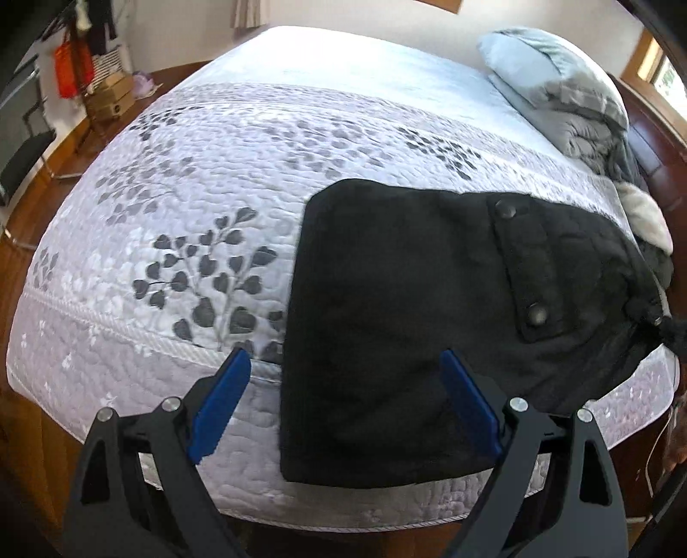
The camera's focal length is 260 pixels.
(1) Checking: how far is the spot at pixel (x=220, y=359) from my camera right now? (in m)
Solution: about 0.213 m
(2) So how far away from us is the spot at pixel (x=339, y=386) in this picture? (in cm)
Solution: about 16.1 cm
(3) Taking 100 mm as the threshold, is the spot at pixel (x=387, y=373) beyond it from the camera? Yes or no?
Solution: yes
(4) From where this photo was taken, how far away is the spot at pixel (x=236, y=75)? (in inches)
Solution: about 20.6 in
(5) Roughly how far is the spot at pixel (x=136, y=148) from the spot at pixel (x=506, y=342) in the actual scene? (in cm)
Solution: about 61.1 cm
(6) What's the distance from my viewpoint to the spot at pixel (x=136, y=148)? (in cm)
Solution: about 32.8 cm
